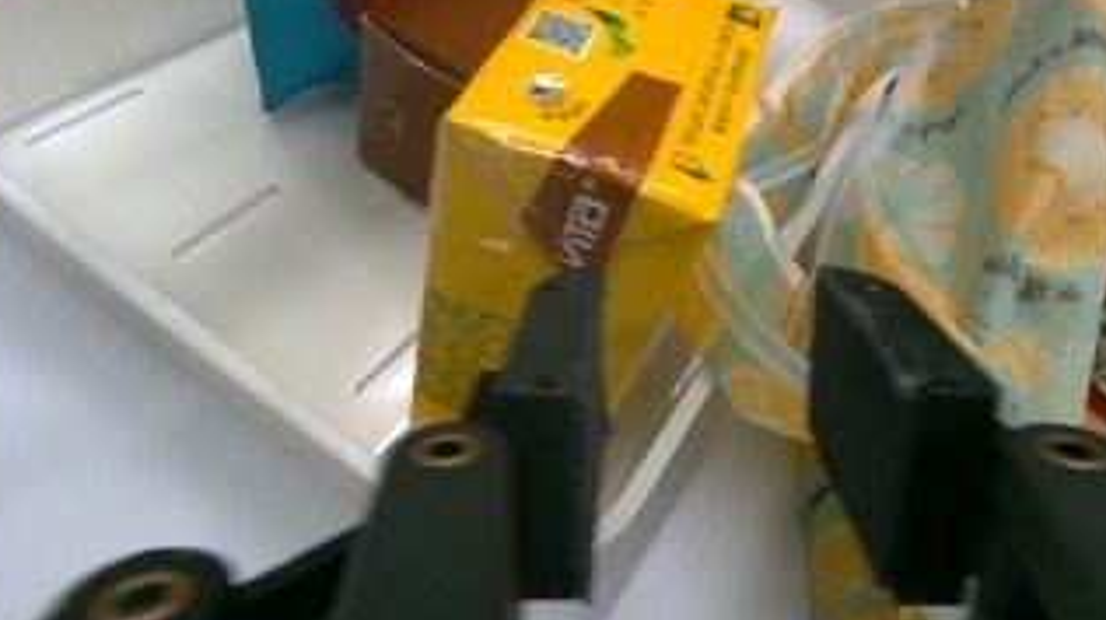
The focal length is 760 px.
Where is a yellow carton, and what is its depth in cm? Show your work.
Pixel: (593, 124)
Endpoints: (439, 148), (693, 257)
Apparent span = √((693 − 439)² + (257 − 148)²) = 276 px
Real span ≈ 3.9 cm
Depth = focal length × real span ÷ apparent span = 760 × 3.9 ÷ 276 = 10.7 cm
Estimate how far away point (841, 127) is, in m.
0.286
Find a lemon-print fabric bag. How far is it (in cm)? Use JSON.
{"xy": [1002, 117], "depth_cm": 17.8}
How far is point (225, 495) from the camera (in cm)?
17.2
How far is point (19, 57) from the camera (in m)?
0.202
